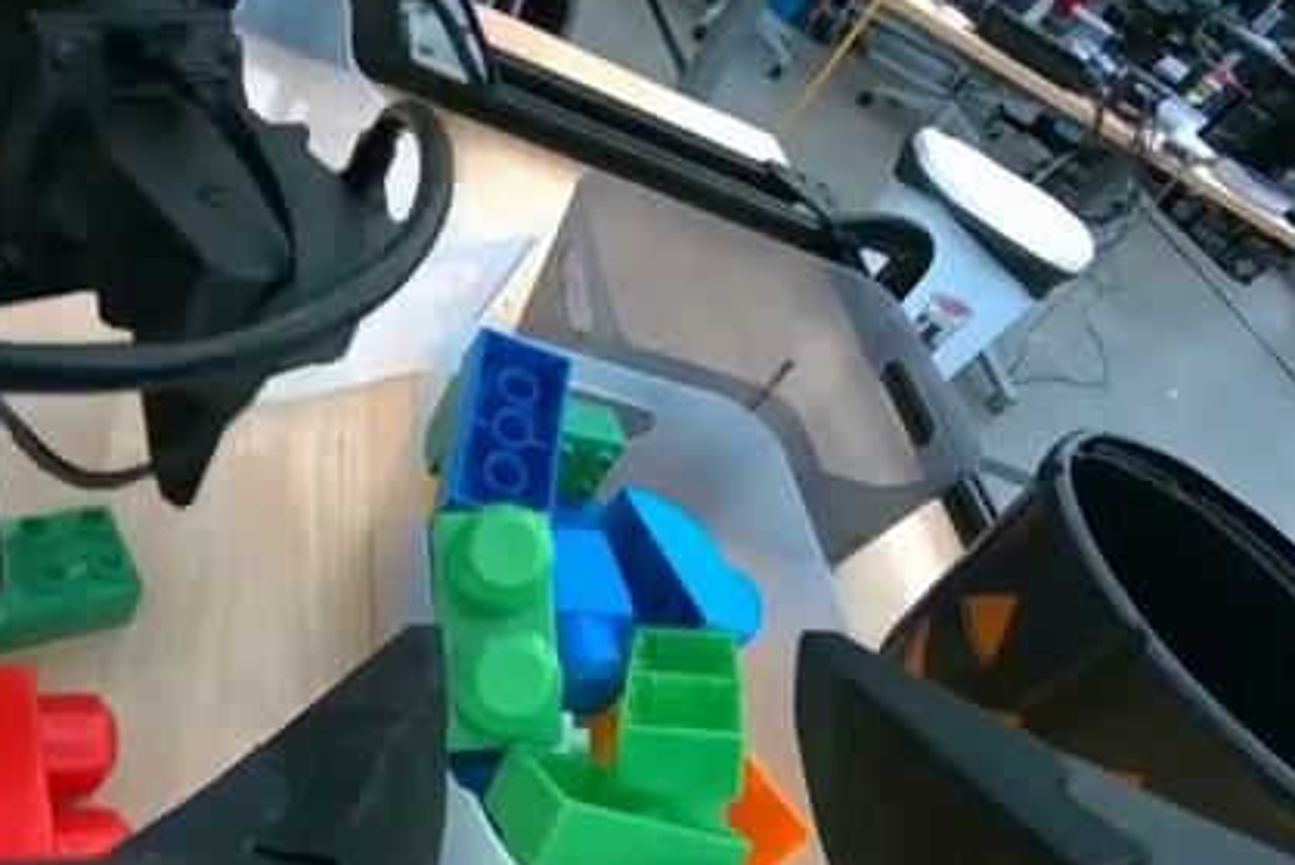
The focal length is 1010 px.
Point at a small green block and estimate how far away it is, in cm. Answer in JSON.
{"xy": [69, 596], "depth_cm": 27.7}
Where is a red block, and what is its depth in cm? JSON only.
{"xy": [26, 745], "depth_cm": 23.1}
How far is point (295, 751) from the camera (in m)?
0.076
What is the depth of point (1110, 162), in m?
2.534
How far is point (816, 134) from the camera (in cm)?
351.6
